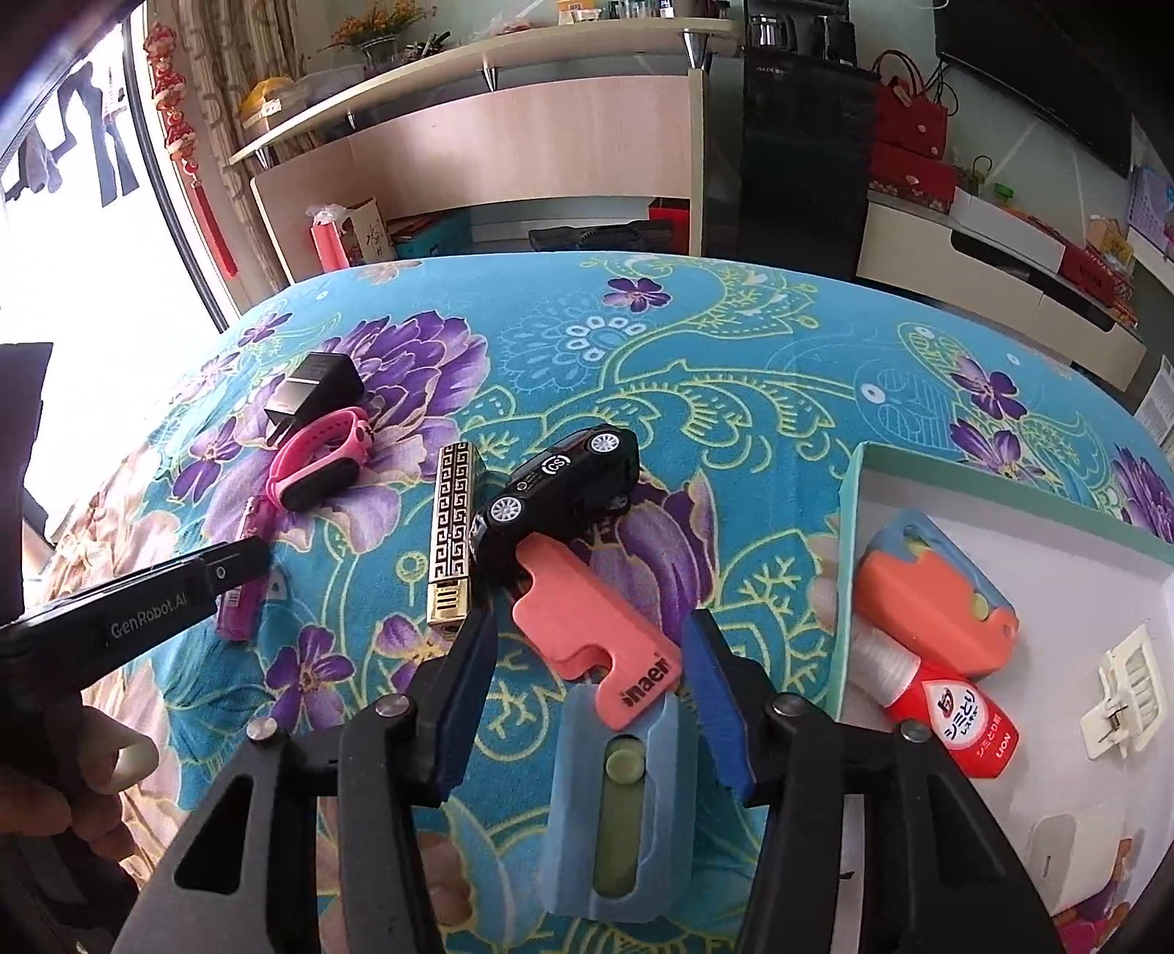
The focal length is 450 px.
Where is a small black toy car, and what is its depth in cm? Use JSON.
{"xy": [580, 481], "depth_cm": 15.8}
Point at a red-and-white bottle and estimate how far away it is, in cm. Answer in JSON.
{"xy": [910, 687], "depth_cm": 10.1}
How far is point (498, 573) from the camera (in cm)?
15.2
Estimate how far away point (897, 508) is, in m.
0.155
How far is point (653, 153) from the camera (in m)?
0.977
